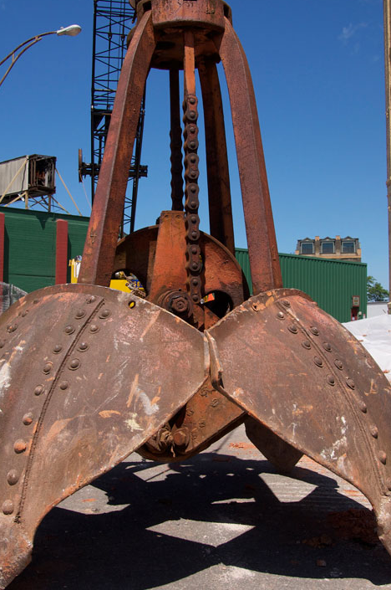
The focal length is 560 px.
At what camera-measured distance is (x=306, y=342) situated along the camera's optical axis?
2.99 metres

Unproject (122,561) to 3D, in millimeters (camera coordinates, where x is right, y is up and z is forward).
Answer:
(-406, -1477, 3114)

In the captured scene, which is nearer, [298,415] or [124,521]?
[298,415]

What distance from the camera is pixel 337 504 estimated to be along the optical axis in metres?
4.21

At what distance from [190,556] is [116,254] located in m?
2.24

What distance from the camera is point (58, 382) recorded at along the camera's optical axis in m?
2.67

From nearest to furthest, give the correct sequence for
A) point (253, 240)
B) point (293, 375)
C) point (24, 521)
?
point (24, 521) → point (293, 375) → point (253, 240)

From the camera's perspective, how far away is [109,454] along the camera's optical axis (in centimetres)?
245

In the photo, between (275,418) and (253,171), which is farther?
(253,171)

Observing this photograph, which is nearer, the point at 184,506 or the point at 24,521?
the point at 24,521

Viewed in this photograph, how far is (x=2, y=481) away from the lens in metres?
2.45

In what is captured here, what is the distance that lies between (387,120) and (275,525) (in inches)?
885

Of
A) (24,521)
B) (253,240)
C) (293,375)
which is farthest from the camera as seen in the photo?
(253,240)

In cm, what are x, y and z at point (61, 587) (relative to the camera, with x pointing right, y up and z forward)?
(-66, -144, 275)

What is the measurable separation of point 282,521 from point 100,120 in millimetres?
25240

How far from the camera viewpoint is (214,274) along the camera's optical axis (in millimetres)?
4143

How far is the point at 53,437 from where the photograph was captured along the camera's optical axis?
2515 millimetres

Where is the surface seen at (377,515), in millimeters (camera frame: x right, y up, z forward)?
(846, -1027, 2625)

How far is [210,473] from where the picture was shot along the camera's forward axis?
5254 mm

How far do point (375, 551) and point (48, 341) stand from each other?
2218 mm

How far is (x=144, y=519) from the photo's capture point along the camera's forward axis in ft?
12.8

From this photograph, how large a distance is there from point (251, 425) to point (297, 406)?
1916 millimetres

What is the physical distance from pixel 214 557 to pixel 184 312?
5.09 ft
